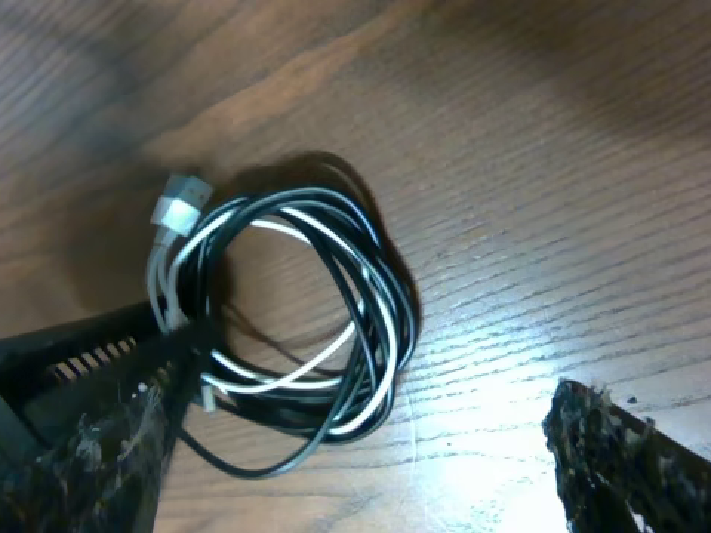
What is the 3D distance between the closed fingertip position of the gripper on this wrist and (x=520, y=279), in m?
0.116

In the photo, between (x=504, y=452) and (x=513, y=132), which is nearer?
(x=513, y=132)

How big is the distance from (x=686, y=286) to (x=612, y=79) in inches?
2.97

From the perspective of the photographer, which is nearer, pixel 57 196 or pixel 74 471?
pixel 74 471

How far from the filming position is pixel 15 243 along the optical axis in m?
0.290

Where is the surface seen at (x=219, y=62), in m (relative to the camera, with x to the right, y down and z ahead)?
(-0.060, -0.090, 0.211)

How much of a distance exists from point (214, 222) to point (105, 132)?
0.280ft

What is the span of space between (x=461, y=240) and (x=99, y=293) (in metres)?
0.208

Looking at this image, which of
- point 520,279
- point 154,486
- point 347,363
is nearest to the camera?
point 154,486

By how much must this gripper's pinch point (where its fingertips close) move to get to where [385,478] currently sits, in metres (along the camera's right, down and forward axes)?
(0.017, 0.068, 0.137)

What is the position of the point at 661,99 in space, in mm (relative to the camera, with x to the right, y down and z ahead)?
(100, -54, 157)

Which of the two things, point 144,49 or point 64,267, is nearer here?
point 144,49

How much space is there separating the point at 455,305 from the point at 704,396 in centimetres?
9.3

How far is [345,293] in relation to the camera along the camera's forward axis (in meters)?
0.203

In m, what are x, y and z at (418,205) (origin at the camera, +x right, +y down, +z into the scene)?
(0.025, -0.025, 0.194)

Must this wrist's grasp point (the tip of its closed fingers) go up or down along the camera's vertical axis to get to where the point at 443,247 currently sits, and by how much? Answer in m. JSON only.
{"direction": "up", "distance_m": 0.042}

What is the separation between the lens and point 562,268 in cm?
18.0

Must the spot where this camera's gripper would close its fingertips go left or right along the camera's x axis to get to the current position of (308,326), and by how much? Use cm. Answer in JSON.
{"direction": "left", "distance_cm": 2.0}

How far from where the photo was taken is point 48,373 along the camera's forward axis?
19.3 centimetres

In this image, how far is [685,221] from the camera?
0.162 metres

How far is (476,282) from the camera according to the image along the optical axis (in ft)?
0.633

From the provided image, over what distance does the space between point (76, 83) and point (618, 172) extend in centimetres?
25.5

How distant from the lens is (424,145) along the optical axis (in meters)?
0.187

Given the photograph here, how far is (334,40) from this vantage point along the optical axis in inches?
7.49

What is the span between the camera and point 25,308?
0.302 meters

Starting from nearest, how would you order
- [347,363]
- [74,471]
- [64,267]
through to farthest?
1. [74,471]
2. [347,363]
3. [64,267]

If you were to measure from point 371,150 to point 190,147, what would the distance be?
91mm
